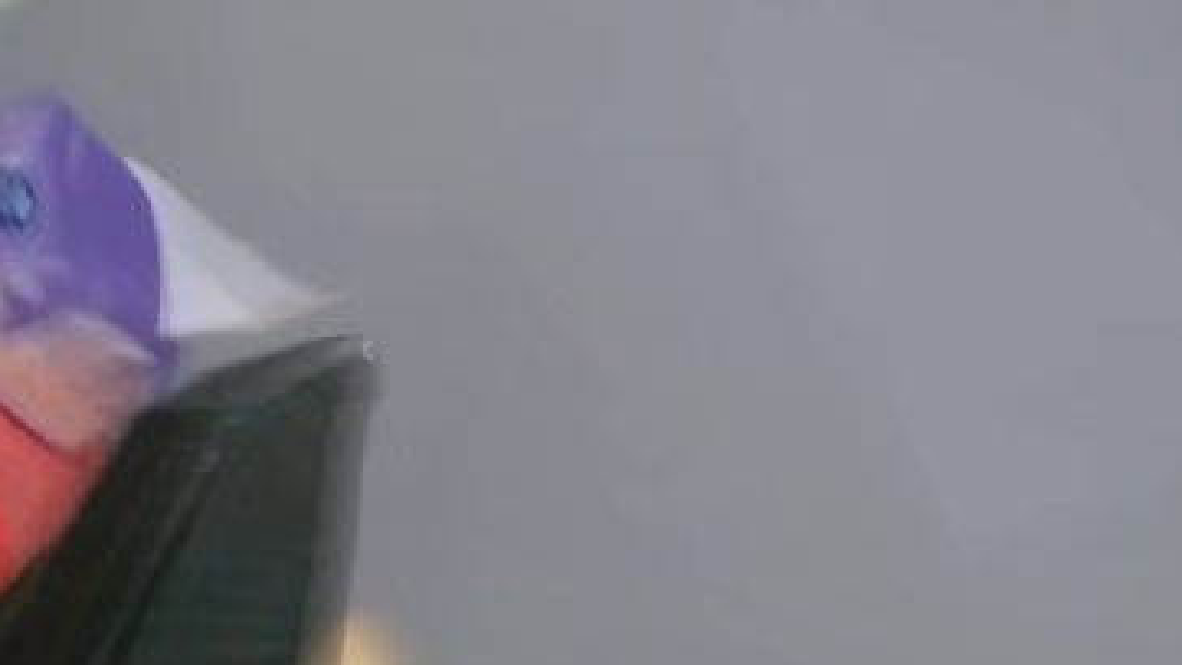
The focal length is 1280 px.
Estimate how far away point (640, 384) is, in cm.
80.1
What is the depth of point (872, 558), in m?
0.80
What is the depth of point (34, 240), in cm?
45.4
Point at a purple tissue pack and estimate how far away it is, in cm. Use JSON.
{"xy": [40, 217], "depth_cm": 45.7}
